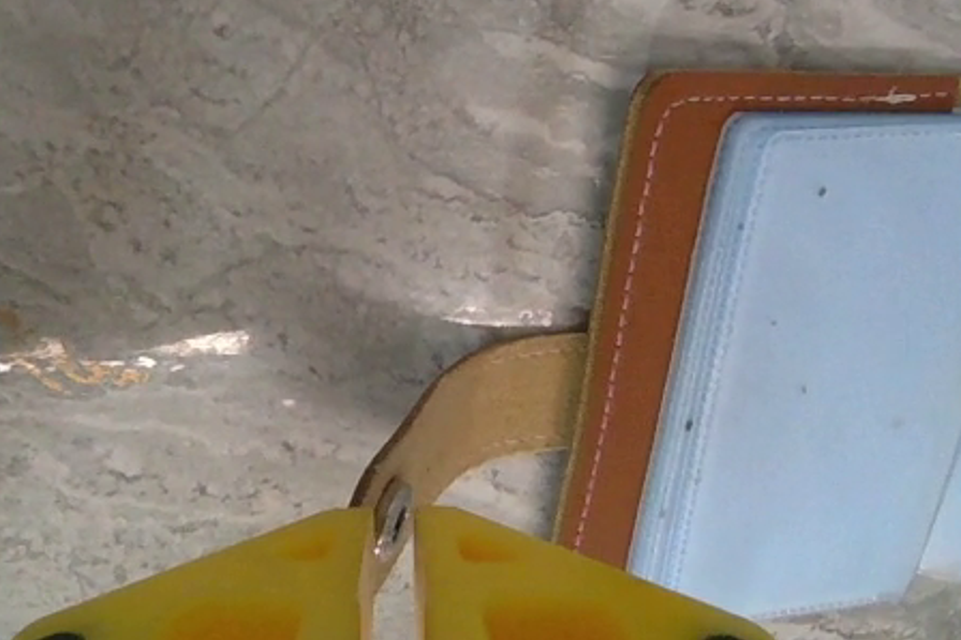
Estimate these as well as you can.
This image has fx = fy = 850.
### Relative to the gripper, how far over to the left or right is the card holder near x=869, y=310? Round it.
0.08 m to the right

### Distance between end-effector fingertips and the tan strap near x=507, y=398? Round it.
0.04 m

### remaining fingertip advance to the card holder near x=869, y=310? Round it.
0.05 m

